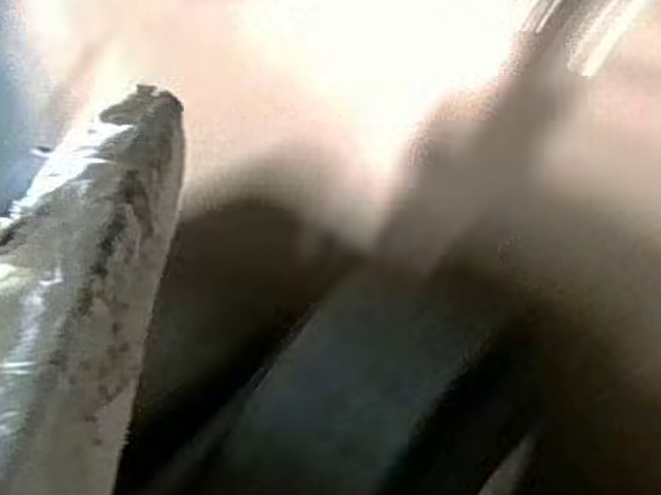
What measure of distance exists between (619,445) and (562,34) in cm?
18.3

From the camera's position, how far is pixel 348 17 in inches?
13.61

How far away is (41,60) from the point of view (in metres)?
0.536

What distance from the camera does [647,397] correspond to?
349 millimetres

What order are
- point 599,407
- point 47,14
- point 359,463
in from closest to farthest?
point 359,463 < point 599,407 < point 47,14

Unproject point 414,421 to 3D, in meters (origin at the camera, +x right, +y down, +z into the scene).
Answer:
(0.027, 0.054, 0.288)

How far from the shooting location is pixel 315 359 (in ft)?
0.993

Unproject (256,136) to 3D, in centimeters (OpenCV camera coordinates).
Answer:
(-3.5, -5.3, 43.3)

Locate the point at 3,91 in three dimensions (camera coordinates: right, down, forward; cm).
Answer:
(-18.4, -8.9, 52.7)

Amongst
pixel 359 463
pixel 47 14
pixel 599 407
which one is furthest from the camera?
pixel 47 14

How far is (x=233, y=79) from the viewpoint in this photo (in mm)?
419

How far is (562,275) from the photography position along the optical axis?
0.345 metres

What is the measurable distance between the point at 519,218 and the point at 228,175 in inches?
7.11

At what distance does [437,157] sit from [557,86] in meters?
0.071

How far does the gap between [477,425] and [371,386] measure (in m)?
0.044

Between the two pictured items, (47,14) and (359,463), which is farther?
(47,14)

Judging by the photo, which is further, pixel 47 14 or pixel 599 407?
pixel 47 14

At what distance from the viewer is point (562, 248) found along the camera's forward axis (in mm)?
337

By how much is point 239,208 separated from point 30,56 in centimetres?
16.0

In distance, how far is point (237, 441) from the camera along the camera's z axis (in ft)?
0.985

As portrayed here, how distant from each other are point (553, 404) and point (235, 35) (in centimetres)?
21.3

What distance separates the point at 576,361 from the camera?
366 millimetres
